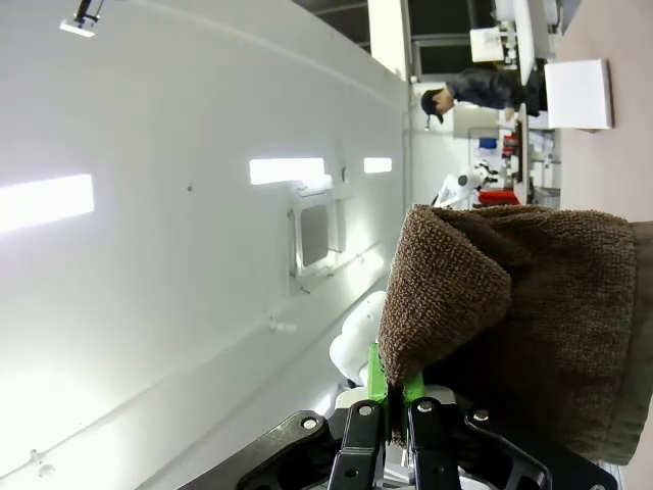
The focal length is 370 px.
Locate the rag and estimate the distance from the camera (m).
(520, 317), 0.11 m
